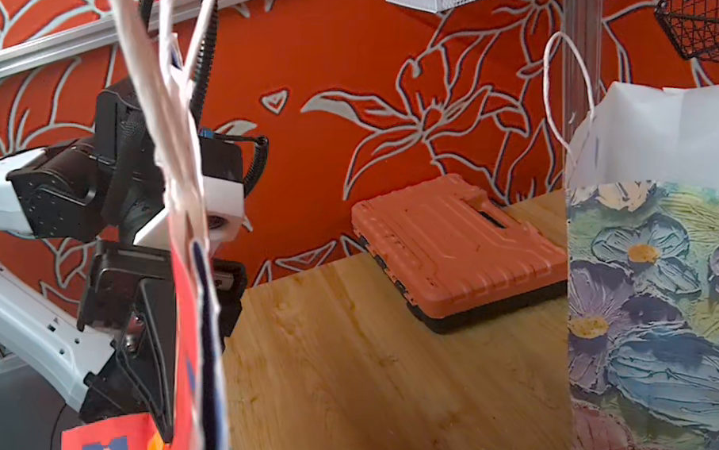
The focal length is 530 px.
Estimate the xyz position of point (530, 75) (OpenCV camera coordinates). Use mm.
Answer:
(258, -229, 957)

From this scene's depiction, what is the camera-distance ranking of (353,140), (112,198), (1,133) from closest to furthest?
(112,198) → (1,133) → (353,140)

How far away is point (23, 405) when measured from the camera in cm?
67.2

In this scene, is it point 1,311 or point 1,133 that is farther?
point 1,133

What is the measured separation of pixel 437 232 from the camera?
0.824 meters

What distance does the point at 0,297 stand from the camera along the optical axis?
0.469 m

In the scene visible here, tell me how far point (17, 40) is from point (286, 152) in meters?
0.421

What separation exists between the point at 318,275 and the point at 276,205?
0.122 metres

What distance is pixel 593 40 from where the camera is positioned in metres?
0.926

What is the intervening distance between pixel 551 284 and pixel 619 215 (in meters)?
0.341

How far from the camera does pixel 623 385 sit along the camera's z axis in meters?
0.528

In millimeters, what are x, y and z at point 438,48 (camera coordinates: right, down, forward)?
(111, -256, 868)

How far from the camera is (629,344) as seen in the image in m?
0.510

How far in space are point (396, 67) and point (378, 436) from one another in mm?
497

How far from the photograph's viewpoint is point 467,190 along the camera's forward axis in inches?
35.64

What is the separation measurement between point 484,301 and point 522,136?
37.2 centimetres

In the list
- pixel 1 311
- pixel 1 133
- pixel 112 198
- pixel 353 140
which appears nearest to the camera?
pixel 112 198

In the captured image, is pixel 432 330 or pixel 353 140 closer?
pixel 432 330

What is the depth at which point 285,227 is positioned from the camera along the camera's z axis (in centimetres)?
88.8

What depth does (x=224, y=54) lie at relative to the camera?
728 millimetres

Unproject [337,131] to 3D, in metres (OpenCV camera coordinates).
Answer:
(-0.041, -0.139, 0.854)

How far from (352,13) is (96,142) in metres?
0.490
